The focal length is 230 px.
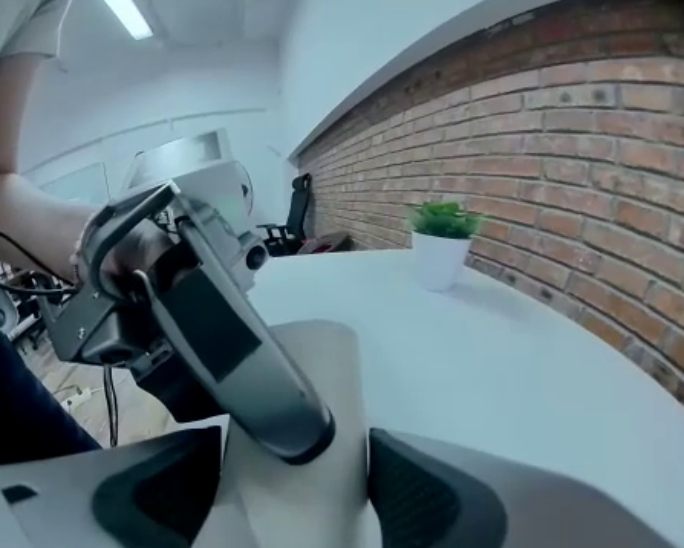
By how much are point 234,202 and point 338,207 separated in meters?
1.74

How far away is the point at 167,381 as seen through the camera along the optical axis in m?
0.09

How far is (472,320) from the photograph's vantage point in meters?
0.33

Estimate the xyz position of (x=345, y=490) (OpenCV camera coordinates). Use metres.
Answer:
(0.005, 0.077, 0.062)

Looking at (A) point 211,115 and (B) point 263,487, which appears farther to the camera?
(A) point 211,115

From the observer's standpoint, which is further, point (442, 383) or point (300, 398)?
point (442, 383)

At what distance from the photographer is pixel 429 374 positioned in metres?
0.21

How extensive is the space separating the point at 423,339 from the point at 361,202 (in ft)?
4.13

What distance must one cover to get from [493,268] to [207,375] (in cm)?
77.0

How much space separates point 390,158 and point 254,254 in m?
1.13

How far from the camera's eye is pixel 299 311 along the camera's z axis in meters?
0.32

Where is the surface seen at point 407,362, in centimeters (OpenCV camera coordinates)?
(7.1, 8.9, 23.1)

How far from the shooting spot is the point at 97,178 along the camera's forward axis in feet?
6.59

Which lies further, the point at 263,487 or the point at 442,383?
the point at 442,383

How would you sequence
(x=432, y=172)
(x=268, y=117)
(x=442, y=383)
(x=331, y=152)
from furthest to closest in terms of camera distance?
(x=268, y=117) → (x=331, y=152) → (x=432, y=172) → (x=442, y=383)

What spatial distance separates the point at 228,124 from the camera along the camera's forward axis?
2.60m

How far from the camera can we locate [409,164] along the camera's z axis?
38.51 inches

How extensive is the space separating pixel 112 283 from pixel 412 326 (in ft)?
1.00

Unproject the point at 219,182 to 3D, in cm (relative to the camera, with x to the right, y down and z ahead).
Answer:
(-6.1, -5.0, 10.8)

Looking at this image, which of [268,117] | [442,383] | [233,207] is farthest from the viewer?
[268,117]

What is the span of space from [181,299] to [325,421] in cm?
7.2

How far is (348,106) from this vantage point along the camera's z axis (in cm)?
125.6

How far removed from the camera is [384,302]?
364 mm
